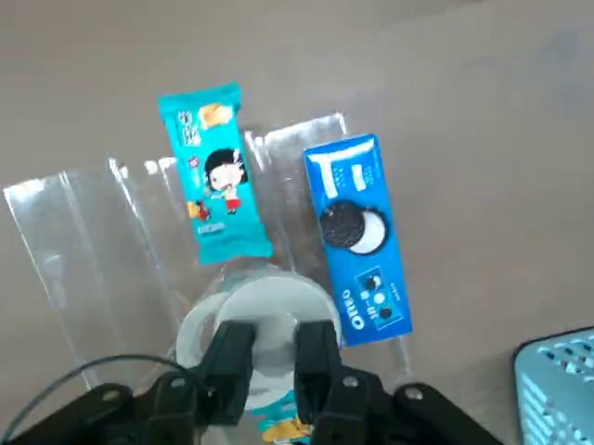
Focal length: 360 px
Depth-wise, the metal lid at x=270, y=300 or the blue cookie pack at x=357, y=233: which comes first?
metal lid

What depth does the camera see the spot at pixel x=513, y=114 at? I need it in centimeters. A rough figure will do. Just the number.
37

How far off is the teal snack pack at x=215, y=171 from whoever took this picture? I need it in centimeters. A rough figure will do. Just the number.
24

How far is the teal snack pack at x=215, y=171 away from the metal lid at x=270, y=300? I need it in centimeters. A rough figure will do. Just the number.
12

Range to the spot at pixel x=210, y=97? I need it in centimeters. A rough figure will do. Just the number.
24

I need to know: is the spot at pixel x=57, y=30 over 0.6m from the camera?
no

